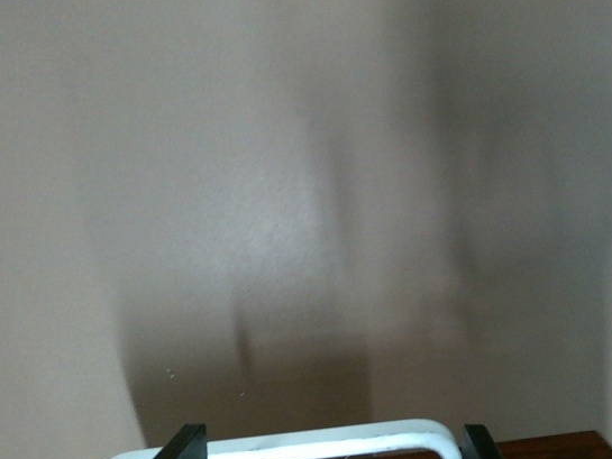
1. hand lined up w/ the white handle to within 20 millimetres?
nope
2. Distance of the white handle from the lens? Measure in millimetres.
around 170 millimetres
